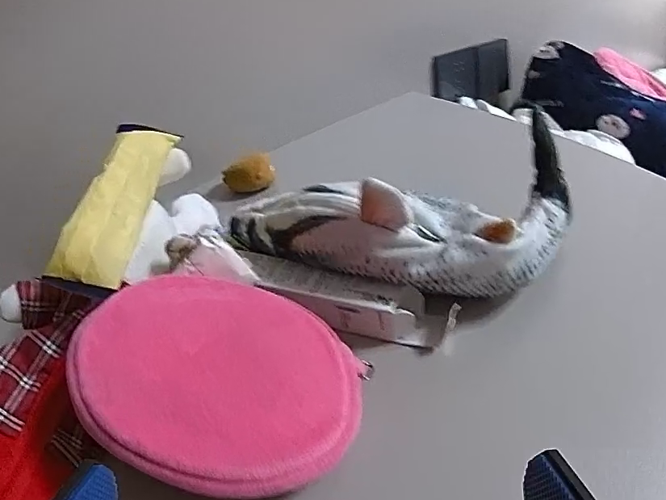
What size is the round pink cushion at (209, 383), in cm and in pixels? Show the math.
Real size ≈ 12.5 cm
Endpoints: (78, 328), (350, 443)
Size in pixels = √((350 − 78)² + (443 − 328)²) = 295 px
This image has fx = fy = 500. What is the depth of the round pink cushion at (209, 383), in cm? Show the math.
Distance from the camera = focal length × real size ÷ size in pixels = 500 × 12.5 ÷ 295 = 21.2 cm
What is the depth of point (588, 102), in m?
0.55
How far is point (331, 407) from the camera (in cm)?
20.9
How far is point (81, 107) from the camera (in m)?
0.34
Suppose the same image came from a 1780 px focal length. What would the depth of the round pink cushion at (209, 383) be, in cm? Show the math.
Distance from the camera = focal length × real size ÷ size in pixels = 1780 × 12.5 ÷ 295 = 75.4 cm
